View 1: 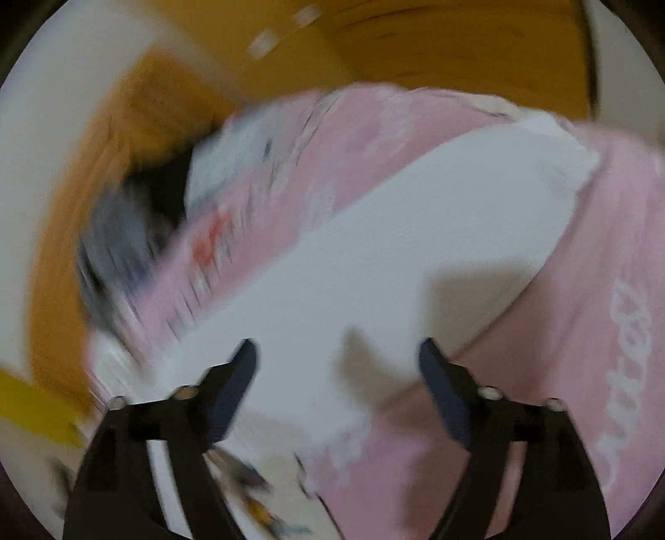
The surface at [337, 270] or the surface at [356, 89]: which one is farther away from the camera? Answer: The surface at [356, 89].
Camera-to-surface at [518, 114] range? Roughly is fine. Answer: Approx. 18 cm.
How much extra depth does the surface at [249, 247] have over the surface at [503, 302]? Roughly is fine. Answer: Approx. 20 cm.
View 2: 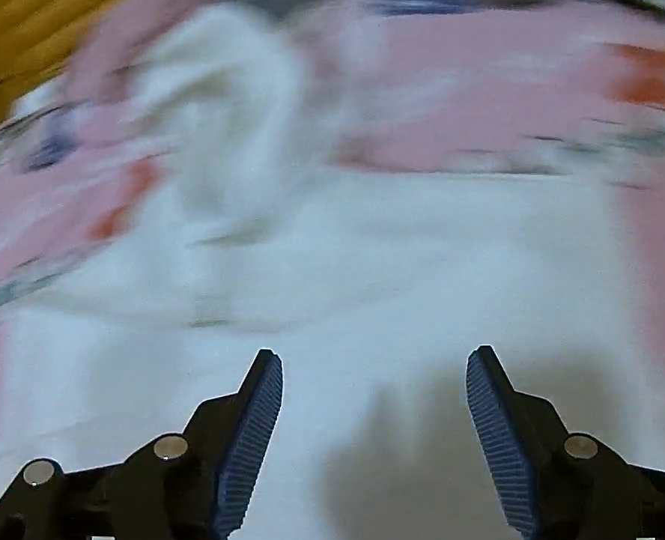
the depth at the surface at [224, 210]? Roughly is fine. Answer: Approx. 36 cm.
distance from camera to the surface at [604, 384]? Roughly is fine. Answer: Approx. 21 cm.
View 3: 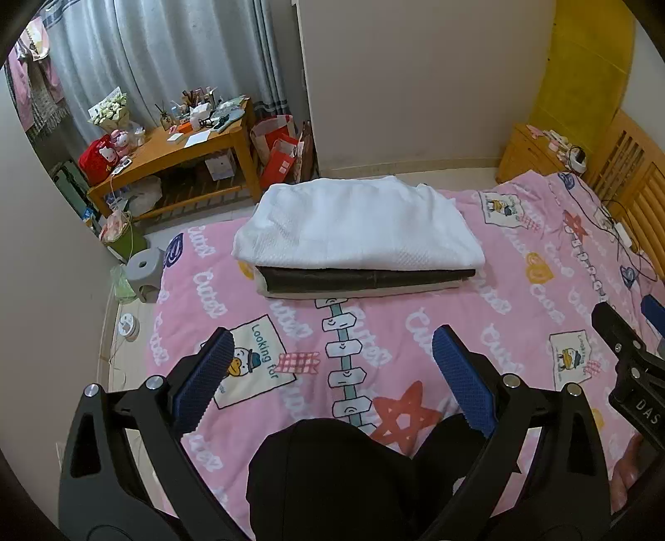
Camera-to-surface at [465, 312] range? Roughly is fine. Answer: Approx. 53 cm.
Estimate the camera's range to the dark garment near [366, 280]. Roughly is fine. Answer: Approx. 54 cm.
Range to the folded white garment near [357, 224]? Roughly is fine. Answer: Approx. 58 cm.
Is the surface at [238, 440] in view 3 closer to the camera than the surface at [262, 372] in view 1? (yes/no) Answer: No.
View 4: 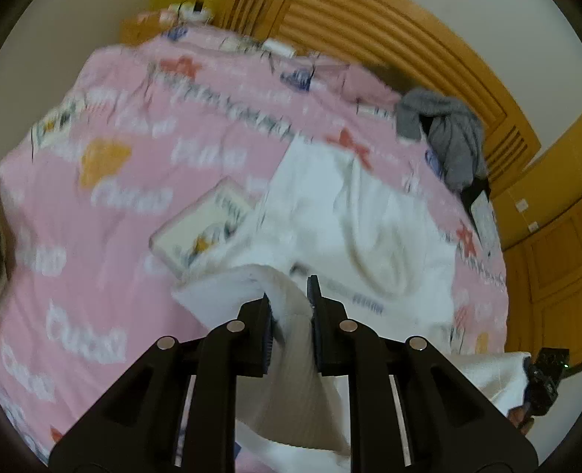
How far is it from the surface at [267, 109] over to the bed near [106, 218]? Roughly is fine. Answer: Approx. 46 cm.
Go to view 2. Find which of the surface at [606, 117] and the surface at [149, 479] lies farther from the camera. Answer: The surface at [606, 117].
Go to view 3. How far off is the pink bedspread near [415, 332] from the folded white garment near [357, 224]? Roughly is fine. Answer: Approx. 27 cm.
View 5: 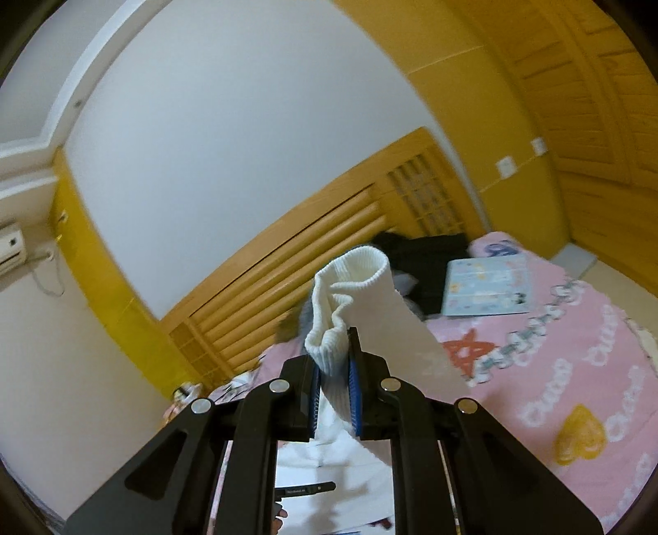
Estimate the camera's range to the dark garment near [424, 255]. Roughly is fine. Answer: Approx. 85 cm.
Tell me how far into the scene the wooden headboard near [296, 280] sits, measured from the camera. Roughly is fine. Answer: Approx. 109 cm.
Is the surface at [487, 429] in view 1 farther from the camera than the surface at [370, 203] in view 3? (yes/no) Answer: No.
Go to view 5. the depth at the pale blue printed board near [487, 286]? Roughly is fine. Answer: Approx. 65 cm.
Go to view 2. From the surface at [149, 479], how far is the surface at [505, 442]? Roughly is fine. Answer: Approx. 7 cm.
